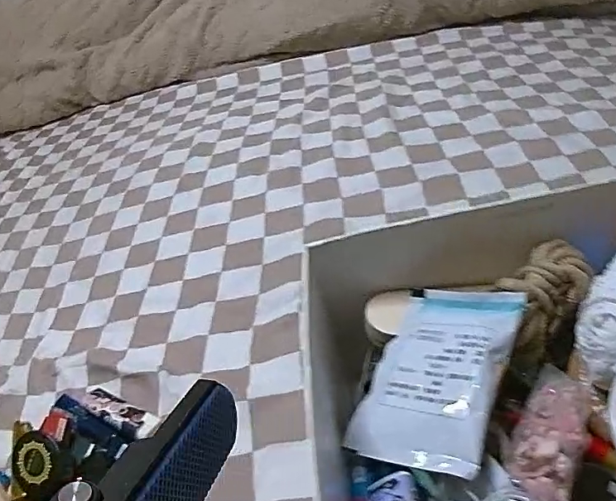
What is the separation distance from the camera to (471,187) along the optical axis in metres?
0.470

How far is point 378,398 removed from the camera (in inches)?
9.34

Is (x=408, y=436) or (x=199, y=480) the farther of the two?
(x=408, y=436)

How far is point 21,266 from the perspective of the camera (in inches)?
22.56

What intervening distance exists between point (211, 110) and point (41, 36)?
475 millimetres

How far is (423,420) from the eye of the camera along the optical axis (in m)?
0.217

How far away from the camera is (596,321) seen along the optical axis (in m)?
0.215

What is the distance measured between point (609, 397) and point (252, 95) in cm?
69.6

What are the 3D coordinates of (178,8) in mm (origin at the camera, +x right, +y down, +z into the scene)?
(-279, -457, 903)

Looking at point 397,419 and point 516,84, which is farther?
point 516,84

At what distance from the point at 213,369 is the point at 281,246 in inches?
5.50

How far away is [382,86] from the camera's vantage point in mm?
700

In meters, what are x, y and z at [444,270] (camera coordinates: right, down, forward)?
(0.078, 0.012, 0.285)

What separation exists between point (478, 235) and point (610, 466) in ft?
0.475

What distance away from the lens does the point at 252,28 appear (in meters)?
0.872

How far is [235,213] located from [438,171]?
21.3 cm

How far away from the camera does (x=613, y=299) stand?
0.217 meters

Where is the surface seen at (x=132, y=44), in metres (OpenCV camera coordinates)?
(-0.364, -0.386, 0.904)

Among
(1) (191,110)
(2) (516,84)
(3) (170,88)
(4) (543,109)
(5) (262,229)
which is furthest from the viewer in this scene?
(3) (170,88)

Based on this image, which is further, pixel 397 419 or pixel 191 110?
pixel 191 110

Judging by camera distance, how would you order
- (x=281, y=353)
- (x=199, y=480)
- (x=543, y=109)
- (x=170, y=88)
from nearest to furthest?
(x=199, y=480), (x=281, y=353), (x=543, y=109), (x=170, y=88)

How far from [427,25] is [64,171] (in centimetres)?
65.8

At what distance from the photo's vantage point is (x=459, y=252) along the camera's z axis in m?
0.280
